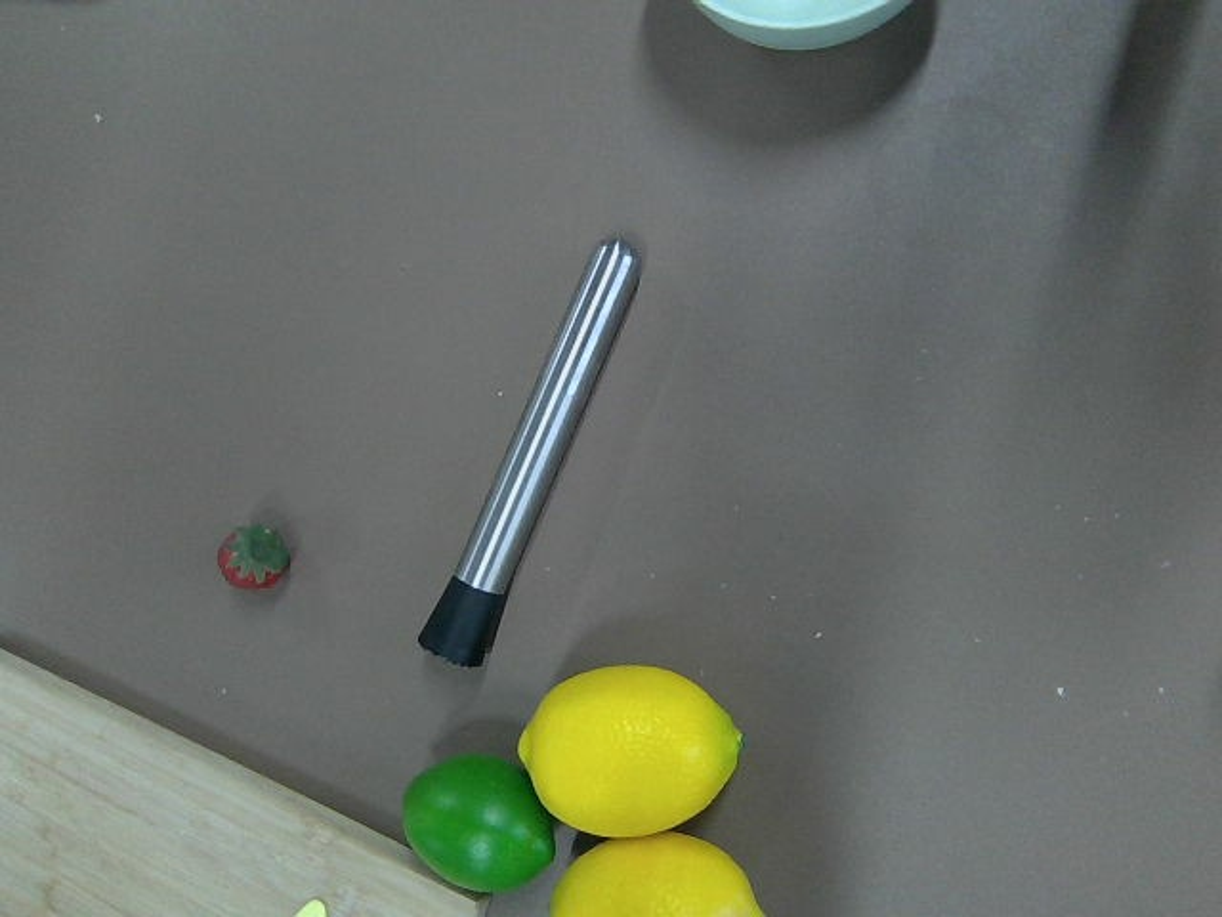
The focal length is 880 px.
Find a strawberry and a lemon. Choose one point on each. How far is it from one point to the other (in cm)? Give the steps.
Strawberry: at (252, 554), depth ≈ 42.8 cm
Lemon: at (625, 749), depth ≈ 34.3 cm
Gap across the image ≈ 19.1 cm
Depth gap = 42.8 - 34.3 = 8.5 cm
Distance = sqrt(gap across the image^2 + depth gap^2) = sqrt(19.1^2 + 8.5^2) = 20.9 cm
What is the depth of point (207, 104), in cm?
48.8
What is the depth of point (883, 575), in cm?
37.9
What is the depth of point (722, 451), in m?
0.400
